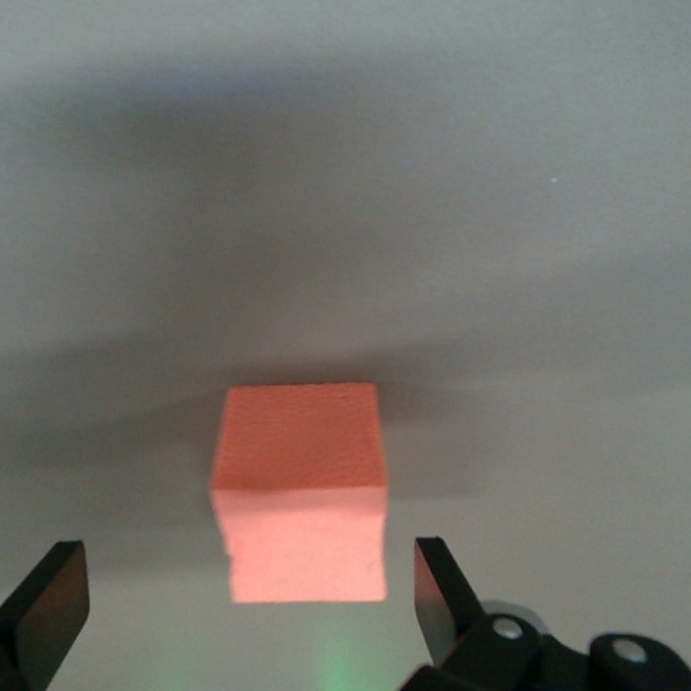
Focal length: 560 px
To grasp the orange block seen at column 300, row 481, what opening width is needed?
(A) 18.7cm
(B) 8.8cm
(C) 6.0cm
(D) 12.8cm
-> C
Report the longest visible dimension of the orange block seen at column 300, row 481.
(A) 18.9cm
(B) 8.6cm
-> B
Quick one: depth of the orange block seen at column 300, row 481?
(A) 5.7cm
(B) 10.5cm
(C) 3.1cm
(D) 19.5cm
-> D
